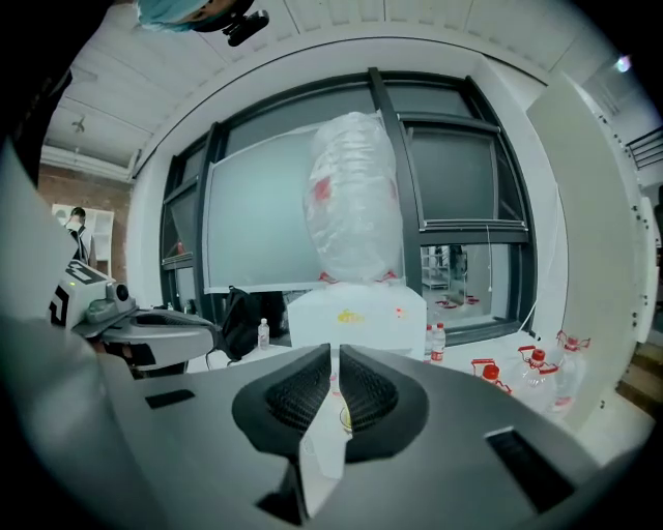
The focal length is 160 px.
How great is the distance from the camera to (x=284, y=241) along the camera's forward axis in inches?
41.95

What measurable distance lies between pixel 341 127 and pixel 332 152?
0.081 meters

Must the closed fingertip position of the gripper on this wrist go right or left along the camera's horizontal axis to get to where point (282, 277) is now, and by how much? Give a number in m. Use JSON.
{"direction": "left", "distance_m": 0.357}

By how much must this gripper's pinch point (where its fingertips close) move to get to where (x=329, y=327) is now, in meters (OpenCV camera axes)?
(-0.001, 0.082, 0.219)

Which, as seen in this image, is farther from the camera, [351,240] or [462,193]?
[462,193]

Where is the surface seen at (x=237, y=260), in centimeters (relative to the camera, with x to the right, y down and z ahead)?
(-78.3, -4.2, 115.9)

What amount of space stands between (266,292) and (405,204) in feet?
3.674

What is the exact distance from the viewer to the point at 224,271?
3.938 feet

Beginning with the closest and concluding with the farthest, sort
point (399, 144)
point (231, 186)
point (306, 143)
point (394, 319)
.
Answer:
point (394, 319) → point (399, 144) → point (306, 143) → point (231, 186)

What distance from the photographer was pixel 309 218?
379mm

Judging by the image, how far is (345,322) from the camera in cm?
31.8

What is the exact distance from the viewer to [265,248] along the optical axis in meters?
1.097

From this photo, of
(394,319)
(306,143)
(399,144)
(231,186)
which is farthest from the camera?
(231,186)

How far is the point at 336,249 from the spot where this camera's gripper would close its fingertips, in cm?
24.8

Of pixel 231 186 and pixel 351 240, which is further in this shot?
pixel 231 186

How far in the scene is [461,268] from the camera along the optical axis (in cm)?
109.4

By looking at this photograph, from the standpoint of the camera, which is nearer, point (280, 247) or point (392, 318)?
point (392, 318)

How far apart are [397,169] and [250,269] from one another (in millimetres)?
1241

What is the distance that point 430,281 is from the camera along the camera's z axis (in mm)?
1149

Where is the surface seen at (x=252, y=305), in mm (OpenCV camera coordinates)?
(-564, 281, 994)

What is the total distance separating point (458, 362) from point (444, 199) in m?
0.980

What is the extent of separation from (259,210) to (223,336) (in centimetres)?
94.3

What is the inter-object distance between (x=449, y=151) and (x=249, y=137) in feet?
6.004

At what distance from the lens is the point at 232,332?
0.927 meters

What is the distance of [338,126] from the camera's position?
339mm

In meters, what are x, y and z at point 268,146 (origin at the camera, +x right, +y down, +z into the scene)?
(-0.555, -1.022, 1.092)

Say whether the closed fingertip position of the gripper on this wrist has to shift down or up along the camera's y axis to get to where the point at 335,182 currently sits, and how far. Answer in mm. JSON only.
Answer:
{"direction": "up", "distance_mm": 252}
